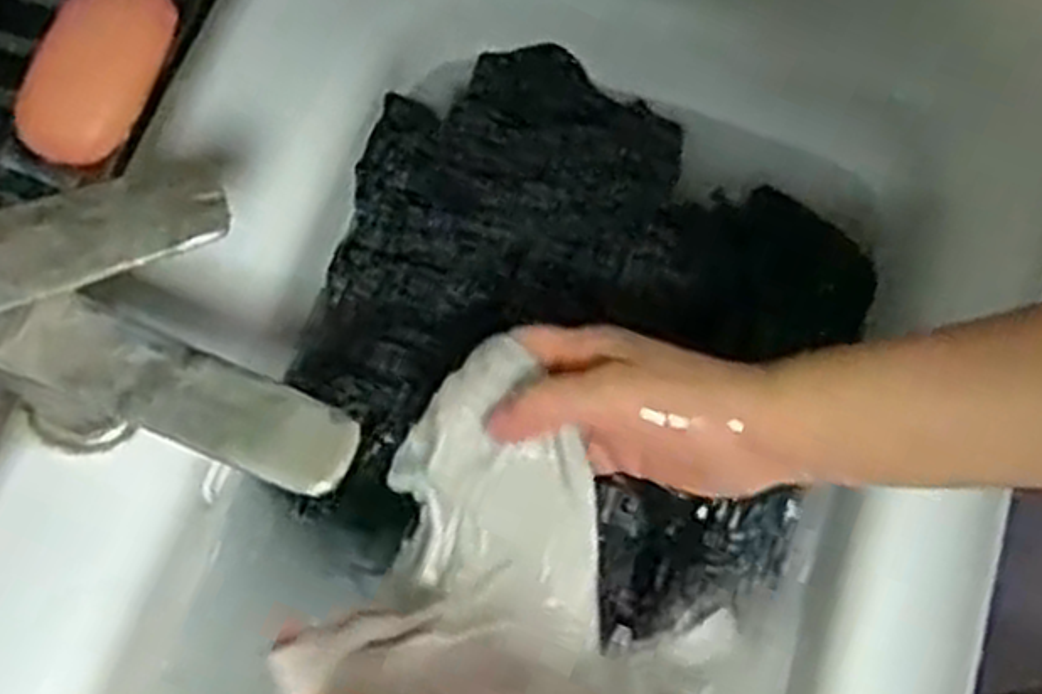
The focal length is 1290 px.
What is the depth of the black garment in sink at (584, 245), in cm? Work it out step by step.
Edge pixels: (307, 316), (792, 517)
Physical size ≈ 28.1 cm
Apparent size = √((792 - 307)² + (517 - 316)²) = 525 px
Depth = focal length · physical size / apparent size = 1290 · 28.1 / 525 = 69.0 cm
